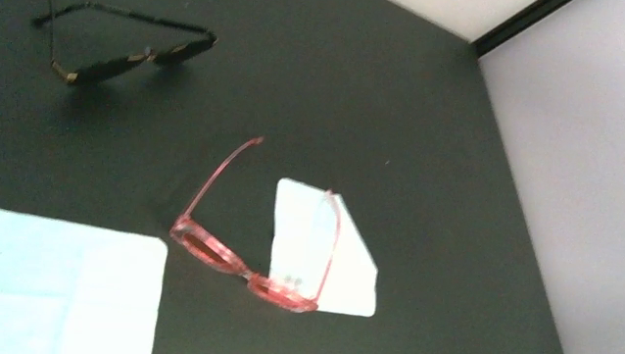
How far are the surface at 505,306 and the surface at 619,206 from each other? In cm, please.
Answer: Roughly 28.3 centimeters.
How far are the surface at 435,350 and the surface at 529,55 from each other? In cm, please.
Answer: Roughly 65.2 centimeters.
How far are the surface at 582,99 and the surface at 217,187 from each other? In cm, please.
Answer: Roughly 70.5 centimeters.
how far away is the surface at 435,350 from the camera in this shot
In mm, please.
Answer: Close to 512 millimeters.
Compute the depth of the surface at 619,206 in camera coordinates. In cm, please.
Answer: Somewhere near 69.2 centimeters.
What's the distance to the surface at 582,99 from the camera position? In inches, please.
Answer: I'd estimate 29.9 inches.
